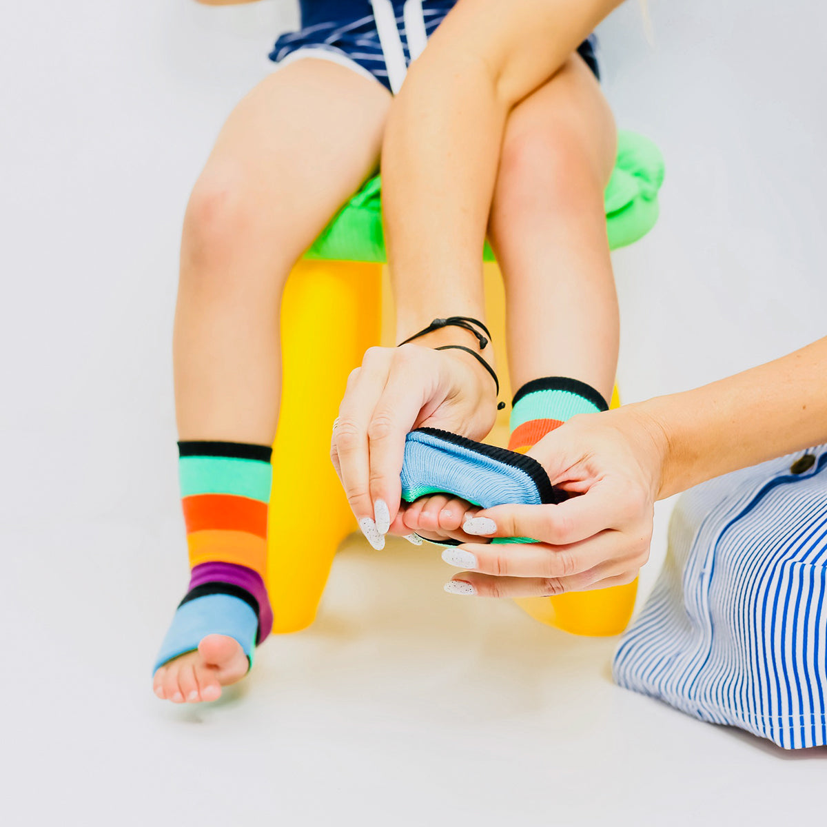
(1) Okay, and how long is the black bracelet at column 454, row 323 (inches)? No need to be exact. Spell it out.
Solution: Two inches
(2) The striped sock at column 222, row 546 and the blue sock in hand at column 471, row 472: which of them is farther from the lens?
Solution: The striped sock
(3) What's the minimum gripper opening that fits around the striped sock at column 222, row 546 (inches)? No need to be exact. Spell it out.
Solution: Two inches
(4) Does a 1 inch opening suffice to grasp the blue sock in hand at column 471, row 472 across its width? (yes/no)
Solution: No
